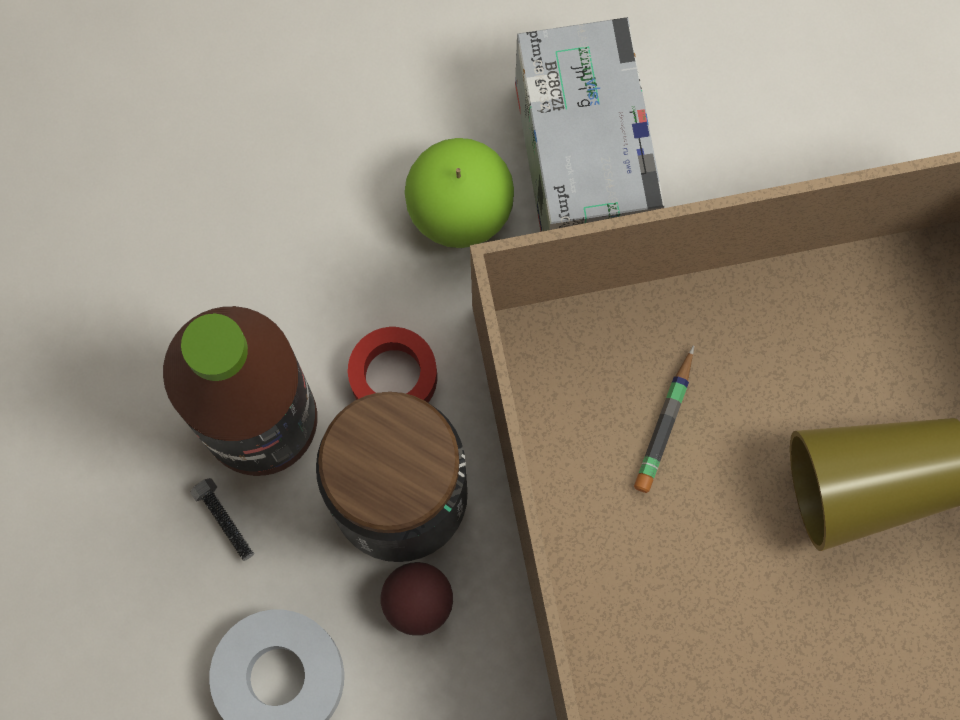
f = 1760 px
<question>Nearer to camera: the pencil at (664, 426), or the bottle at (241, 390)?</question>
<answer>The bottle is in front.</answer>
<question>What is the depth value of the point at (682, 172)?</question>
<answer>Close to 1.041m.</answer>
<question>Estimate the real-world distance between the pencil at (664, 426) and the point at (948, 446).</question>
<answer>Just about 0.156m.</answer>
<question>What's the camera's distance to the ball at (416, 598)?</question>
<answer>It's roughly 0.943m from the lens.</answer>
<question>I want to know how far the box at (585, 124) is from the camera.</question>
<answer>Roughly 0.967m from the viewpoint.</answer>
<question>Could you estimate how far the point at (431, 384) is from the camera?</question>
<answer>It's roughly 0.992m from the lens.</answer>
